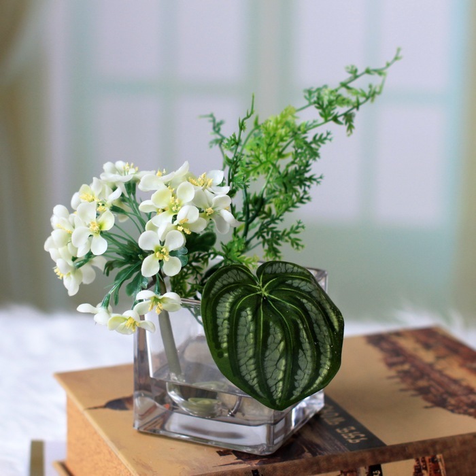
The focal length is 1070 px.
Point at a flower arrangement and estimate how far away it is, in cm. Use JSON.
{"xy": [224, 272], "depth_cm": 48.1}
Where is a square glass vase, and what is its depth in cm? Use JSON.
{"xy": [205, 389], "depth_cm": 50.6}
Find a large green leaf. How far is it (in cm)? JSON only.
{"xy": [272, 330], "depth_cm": 47.3}
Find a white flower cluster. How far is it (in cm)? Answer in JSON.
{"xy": [157, 237], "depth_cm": 47.3}
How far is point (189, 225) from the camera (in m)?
0.475
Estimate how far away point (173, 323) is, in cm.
51.2
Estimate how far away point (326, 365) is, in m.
0.474
